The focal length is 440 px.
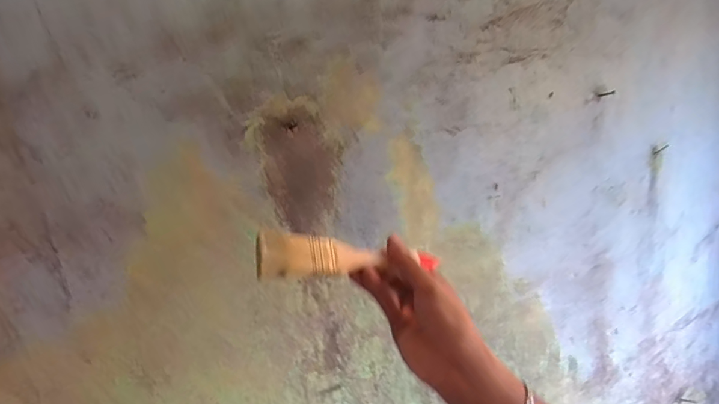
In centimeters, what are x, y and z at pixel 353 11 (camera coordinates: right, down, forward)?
(-0.7, -24.6, 56.4)

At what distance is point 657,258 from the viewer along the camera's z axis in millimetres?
873

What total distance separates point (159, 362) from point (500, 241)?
1.778ft

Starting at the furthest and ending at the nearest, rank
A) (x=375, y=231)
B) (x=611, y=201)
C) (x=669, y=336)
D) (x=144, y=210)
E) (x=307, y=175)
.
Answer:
(x=669, y=336), (x=611, y=201), (x=375, y=231), (x=307, y=175), (x=144, y=210)

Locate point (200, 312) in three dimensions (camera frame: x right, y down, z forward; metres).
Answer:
(-0.199, 0.138, 0.548)

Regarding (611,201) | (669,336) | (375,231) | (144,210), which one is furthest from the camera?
(669,336)

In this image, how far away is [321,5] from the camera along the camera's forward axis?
54.3 cm

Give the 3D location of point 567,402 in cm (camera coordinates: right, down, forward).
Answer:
(41.9, 40.4, 88.0)

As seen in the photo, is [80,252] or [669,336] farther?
[669,336]

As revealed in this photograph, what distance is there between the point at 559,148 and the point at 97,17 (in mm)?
675

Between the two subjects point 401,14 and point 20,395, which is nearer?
point 20,395

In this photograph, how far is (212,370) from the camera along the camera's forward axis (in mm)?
563

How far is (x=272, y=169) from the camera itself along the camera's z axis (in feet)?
1.82

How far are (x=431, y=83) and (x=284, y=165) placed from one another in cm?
24.2

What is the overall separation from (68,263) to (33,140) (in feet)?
0.43

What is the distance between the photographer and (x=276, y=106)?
546mm

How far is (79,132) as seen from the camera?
46.1 cm

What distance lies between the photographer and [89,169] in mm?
470

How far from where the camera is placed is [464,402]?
33.8cm

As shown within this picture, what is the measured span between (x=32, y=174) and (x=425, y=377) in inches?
17.08

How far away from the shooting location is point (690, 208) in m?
0.96

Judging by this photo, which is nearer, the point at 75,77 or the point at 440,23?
the point at 75,77

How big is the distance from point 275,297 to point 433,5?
1.495ft
